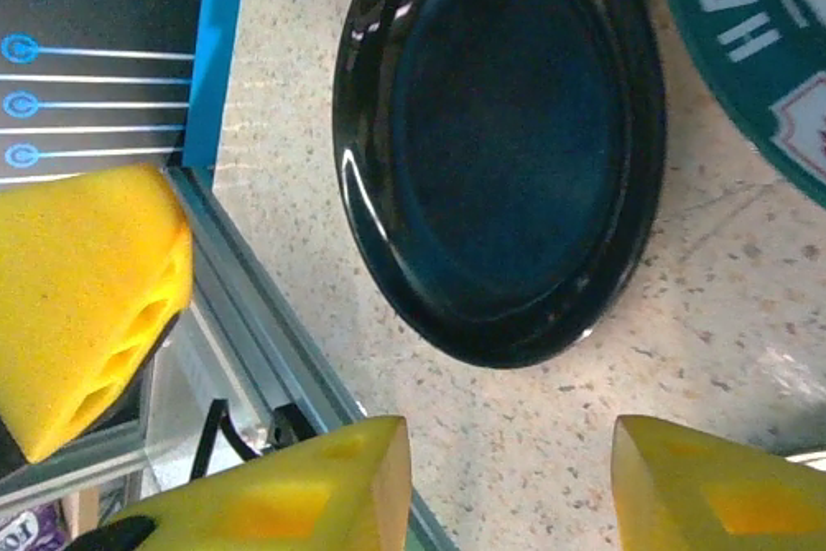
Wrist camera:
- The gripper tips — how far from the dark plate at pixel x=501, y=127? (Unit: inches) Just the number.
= 5.1
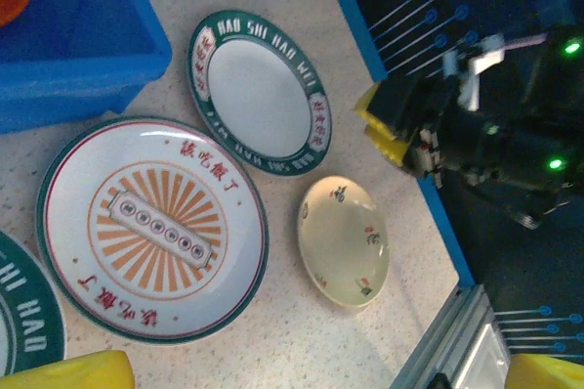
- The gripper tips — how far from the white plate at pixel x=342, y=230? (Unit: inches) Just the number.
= 14.4
